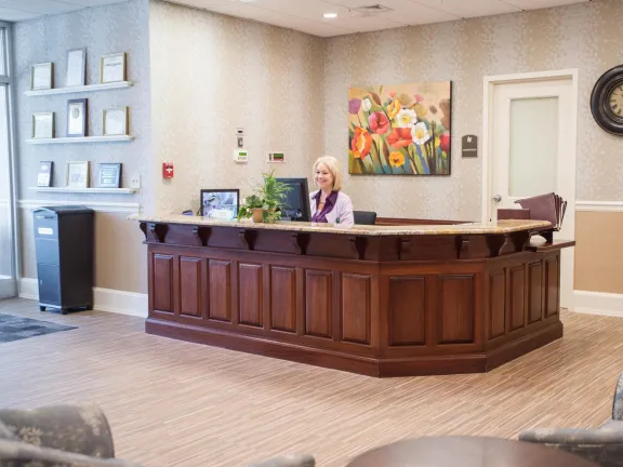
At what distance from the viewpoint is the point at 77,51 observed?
7.31 metres

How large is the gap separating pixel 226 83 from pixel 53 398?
3795 millimetres

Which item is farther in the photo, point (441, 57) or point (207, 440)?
point (441, 57)

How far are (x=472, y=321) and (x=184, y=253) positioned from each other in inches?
95.4

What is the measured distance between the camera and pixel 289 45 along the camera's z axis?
8049 millimetres

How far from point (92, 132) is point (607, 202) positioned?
4979mm

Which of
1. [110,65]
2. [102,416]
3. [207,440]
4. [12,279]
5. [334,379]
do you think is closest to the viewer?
[102,416]

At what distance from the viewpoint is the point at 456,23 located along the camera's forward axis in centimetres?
758

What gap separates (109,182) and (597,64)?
15.6 ft

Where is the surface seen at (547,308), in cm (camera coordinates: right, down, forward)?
(188, 60, 578)

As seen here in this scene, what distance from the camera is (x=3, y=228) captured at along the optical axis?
26.9 ft

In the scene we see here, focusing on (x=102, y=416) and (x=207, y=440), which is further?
(x=207, y=440)

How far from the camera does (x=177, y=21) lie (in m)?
6.85

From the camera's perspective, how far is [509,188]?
7494 mm

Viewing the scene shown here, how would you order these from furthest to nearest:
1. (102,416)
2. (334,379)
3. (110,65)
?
1. (110,65)
2. (334,379)
3. (102,416)

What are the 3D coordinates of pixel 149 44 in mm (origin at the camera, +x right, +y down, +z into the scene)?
(-1437, -1680, 6630)

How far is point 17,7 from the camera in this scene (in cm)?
718

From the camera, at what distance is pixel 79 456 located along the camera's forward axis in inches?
63.7

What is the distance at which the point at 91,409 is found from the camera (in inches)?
93.8

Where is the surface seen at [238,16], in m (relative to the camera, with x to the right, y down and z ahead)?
(-0.72, -2.15, 7.35)

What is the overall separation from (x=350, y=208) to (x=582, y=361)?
2.09m

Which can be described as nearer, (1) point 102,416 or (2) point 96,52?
(1) point 102,416

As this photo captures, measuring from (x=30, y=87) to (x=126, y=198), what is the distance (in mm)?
1849
